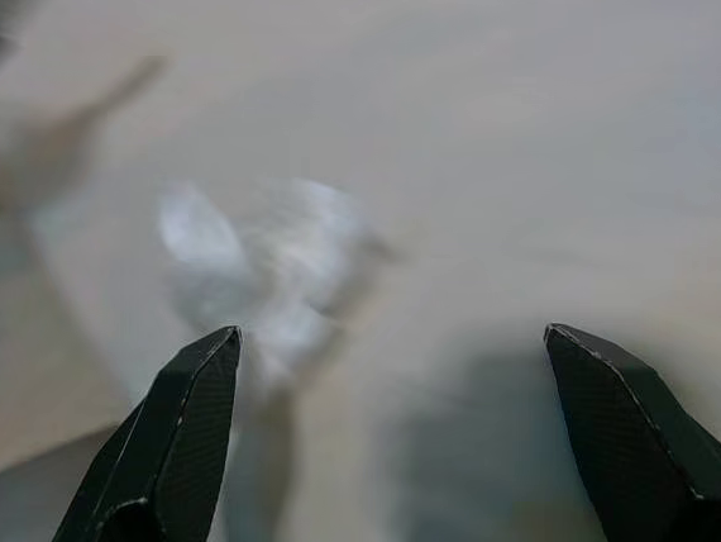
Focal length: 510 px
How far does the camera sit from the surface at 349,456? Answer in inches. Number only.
4.2
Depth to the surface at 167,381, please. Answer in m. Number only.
0.081
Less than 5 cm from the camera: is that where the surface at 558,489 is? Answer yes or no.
no
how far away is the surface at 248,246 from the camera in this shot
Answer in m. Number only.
0.126
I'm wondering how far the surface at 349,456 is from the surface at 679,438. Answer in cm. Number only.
6.0
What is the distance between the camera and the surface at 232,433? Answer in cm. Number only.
11.4
